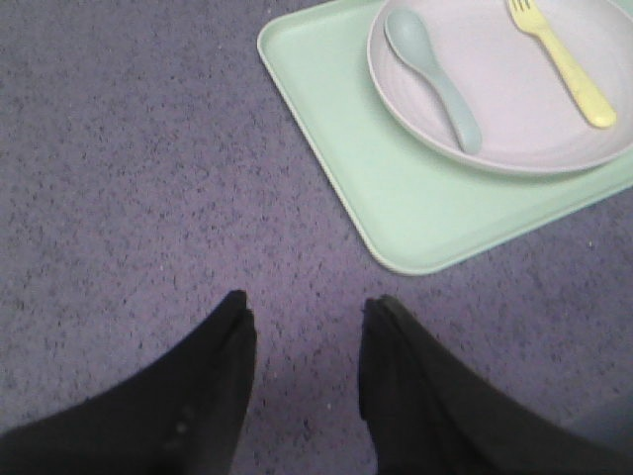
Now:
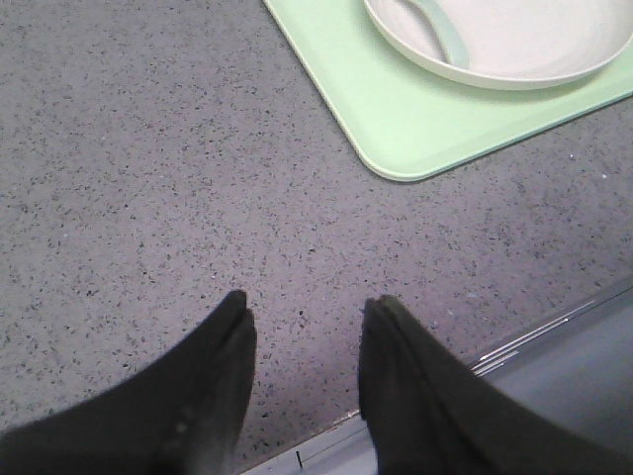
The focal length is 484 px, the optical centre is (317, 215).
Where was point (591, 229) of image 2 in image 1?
[611, 328]
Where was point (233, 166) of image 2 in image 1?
[237, 257]
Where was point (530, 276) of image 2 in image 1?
[547, 384]
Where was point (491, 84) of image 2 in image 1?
[503, 167]
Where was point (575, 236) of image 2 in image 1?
[593, 336]
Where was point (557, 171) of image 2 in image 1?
[574, 261]
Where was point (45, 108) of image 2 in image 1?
[46, 192]
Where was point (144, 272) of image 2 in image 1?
hidden
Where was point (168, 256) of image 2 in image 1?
hidden
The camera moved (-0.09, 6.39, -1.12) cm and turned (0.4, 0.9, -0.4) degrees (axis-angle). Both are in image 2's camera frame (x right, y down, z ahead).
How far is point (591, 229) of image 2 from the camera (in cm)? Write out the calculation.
Same point in image 1: (611, 328)
Lens distortion: small
Corrected for the turn = (611, 328) rotated by (-0.4, -0.9, 0.4) degrees = (600, 333)
Shift in y = 333 − 229 = 104 px
Pixels from centre = 333 − 215 = 118 px
Depth = (focal length × move down − pixels from centre × move ahead) / shift = (484 × 6.39 − 118 × (-1.12)) / 104 = (3092.76 − (-132.16)) / 104 = 3224.92 / 104 = 31.0 cm
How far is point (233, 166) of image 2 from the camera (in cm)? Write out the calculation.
Same point in image 1: (237, 257)
Lens distortion: small
Corrected for the turn = (237, 257) rotated by (-0.4, -0.9, 0.4) degrees = (229, 260)
Shift in y = 260 − 166 = 94 px
Pixels from centre = 260 − 215 = 45 px
Depth = (focal length × move down − pixels from centre × move ahead) / shift = (484 × 6.39 − 45 × (-1.12)) / 94 = (3092.76 − (-50.4)) / 94 = 3143.16 / 94 = 33.4 cm
